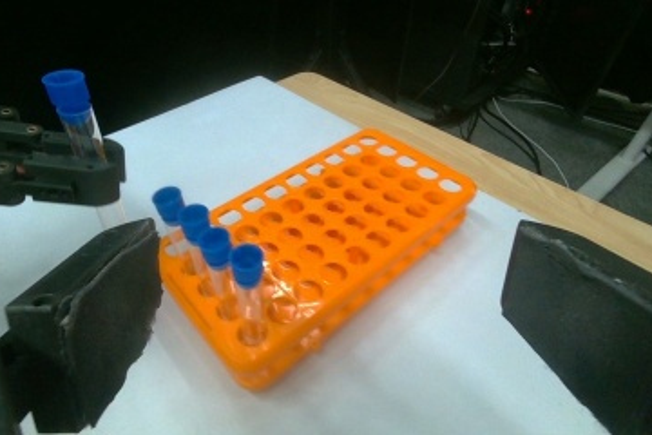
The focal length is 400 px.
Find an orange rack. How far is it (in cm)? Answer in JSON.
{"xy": [343, 220], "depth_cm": 29.6}
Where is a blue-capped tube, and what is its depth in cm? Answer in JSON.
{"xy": [247, 252], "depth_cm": 18.6}
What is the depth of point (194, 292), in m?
0.251
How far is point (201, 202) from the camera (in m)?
0.389
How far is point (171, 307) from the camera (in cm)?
30.3
